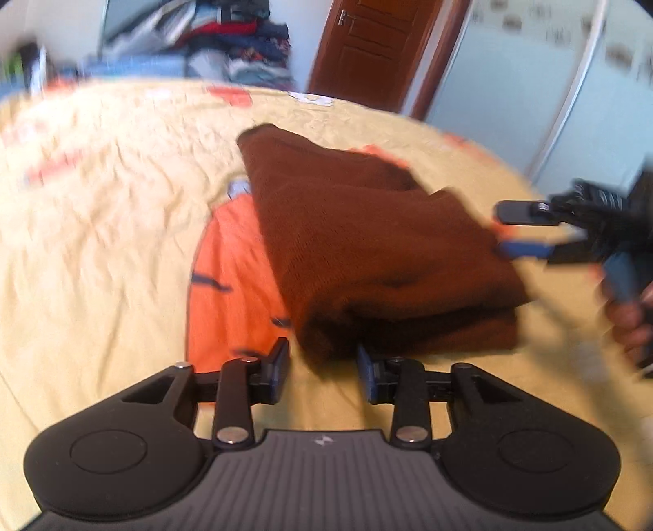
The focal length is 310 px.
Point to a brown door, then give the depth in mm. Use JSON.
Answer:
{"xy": [367, 44], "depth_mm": 2039}

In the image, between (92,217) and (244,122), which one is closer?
(92,217)

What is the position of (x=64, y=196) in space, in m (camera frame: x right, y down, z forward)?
(-0.247, -0.074, 0.209)

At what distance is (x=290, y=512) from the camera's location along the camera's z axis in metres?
0.040

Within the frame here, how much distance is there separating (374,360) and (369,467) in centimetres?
6.4

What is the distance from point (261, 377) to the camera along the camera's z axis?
0.331 feet

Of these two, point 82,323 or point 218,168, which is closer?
point 82,323

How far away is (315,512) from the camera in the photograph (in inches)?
1.57

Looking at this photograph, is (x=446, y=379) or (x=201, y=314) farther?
(x=201, y=314)

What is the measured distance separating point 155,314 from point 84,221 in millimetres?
123

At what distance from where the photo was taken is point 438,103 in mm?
1345

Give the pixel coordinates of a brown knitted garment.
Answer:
[367,244]

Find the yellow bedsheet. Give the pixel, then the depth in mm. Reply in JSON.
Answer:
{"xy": [102, 225], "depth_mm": 201}

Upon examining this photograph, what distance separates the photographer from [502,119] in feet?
3.169

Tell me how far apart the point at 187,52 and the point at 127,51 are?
1.356 feet

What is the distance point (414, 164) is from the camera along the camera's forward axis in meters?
0.487

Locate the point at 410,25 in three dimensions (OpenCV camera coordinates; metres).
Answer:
(0.765, -2.152, 1.943)

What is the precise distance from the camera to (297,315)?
0.517ft

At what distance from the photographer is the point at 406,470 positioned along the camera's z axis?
0.049m

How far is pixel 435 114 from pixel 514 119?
562 mm
